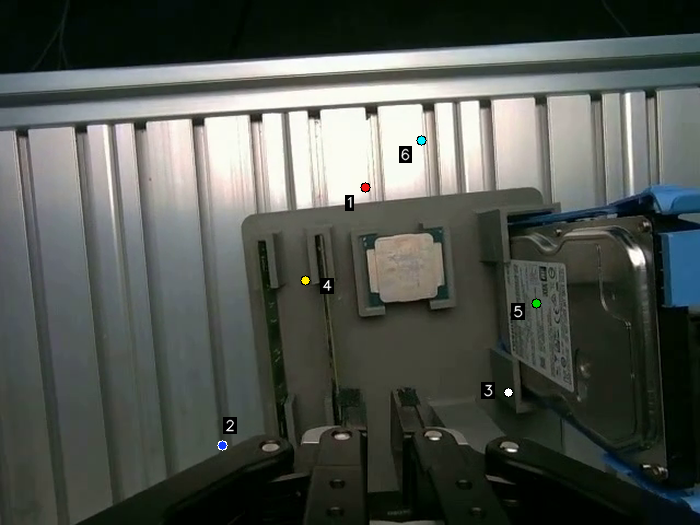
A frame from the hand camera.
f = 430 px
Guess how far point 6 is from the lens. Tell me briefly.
Estimated at 30.1 centimeters.

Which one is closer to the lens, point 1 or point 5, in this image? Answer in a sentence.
The closer one is point 5.

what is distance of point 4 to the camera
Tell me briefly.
Around 29.2 centimeters.

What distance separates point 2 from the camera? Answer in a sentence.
The depth is 30.2 centimeters.

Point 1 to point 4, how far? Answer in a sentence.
They're about 7.7 centimeters apart.

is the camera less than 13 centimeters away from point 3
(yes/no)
No.

